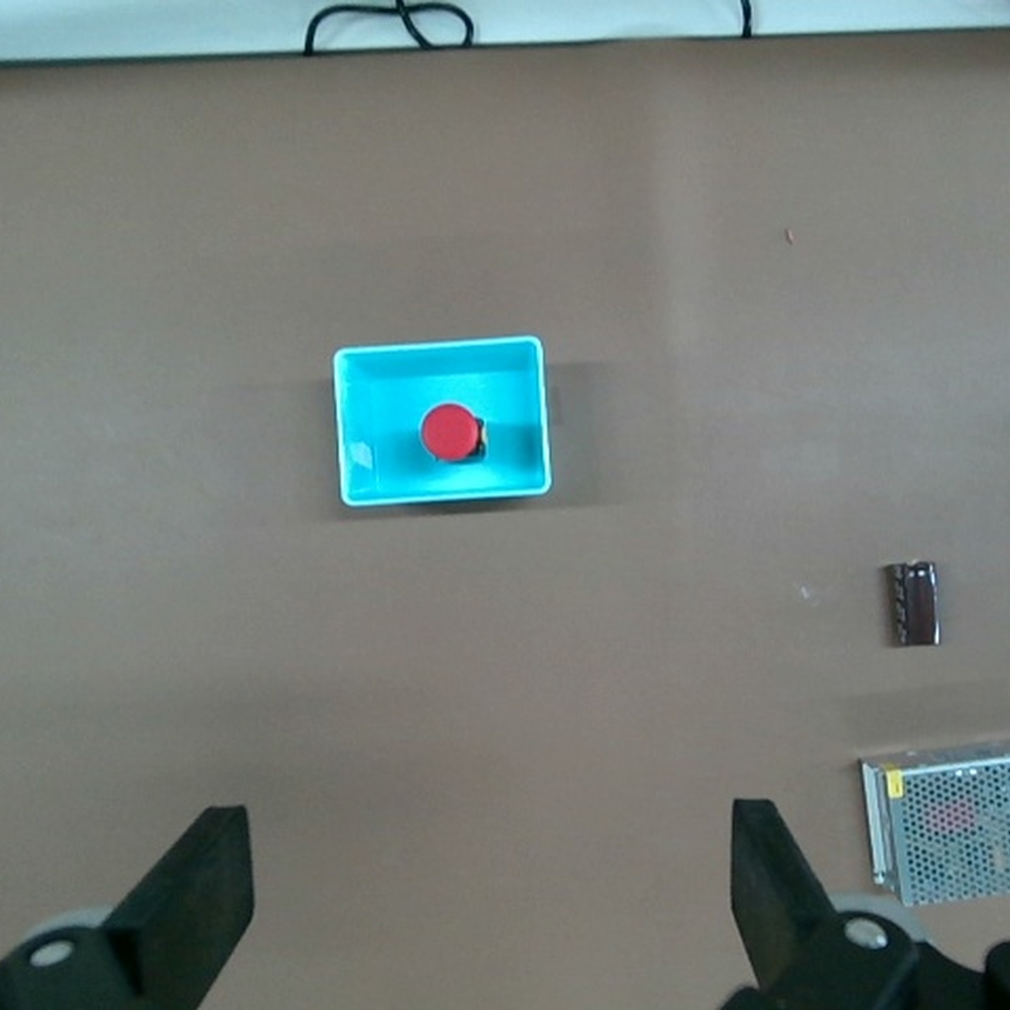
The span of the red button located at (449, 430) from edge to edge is 4.0 centimetres.
